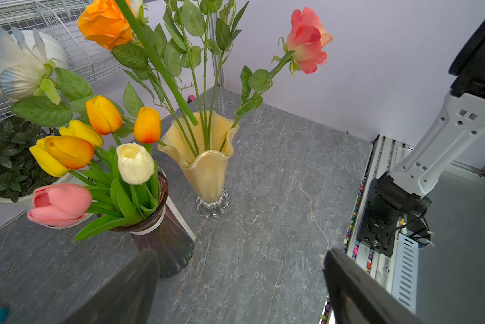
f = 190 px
> How far left or right should I steer the arm to line up with the pale yellow vase located at (205, 169) in centimetres? No need to be exact. Format: JSON Use signs: + is left.
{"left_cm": 6}
> Tool tip moves 14 cm along its heading. Still short of the pale yellow vase located at (205, 169) afterwards? Format: JSON
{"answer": true}
